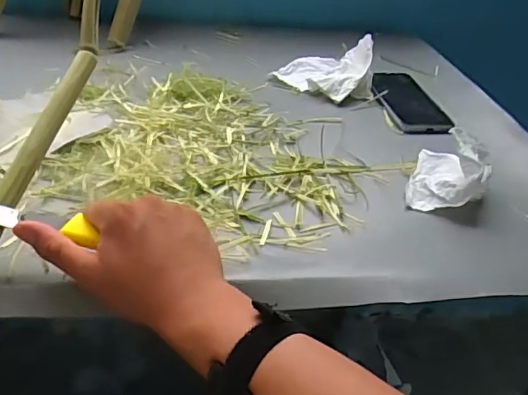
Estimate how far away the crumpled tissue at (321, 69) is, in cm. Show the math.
Opposite edges: (270, 74), (372, 38)
Physical size across the line of sight ≈ 15.3 cm
Apparent size = √((372 - 270)² + (74 - 38)²) = 108 px
Focal length ≈ 520 px
Distance = focal length · physical size / apparent size = 520 · 15.3 / 108 = 73.7 cm
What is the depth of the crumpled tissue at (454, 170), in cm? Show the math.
Opposite edges: (411, 174), (491, 173)
Physical size across the line of sight ≈ 8.2 cm
Apparent size = √((491 - 411)² + (174 - 173)²) = 80 px
Distance = focal length · physical size / apparent size = 520 · 8.2 / 80 = 53.3 cm
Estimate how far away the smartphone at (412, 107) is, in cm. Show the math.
Opposite edges: (376, 72), (434, 134)
Physical size across the line of sight ≈ 11.5 cm
Apparent size = √((434 - 376)² + (134 - 72)²) = 85 px
Distance = focal length · physical size / apparent size = 520 · 11.5 / 85 = 70.4 cm
